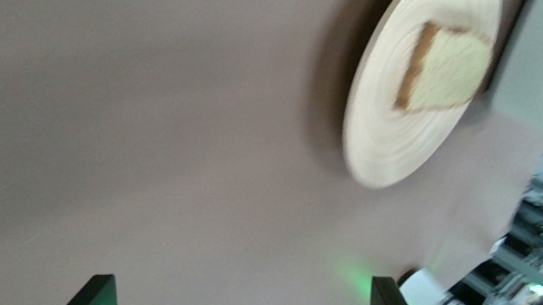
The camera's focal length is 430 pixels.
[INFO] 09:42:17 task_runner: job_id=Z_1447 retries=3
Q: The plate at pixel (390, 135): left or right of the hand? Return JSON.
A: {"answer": "right"}
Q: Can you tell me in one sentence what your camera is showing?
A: A piece of bread with a brown crust sits on a round, pale plate on a plain greyish surface, with dark gripper tips at the bottom edge and a green glow near one of them.
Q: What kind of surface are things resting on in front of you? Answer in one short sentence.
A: They're resting on a smooth, plain, greyish-brown surface like a tabletop.
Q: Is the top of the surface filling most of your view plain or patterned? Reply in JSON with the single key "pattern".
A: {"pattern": "plain"}
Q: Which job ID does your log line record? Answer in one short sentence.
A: The job ID in the log is Z_1447.
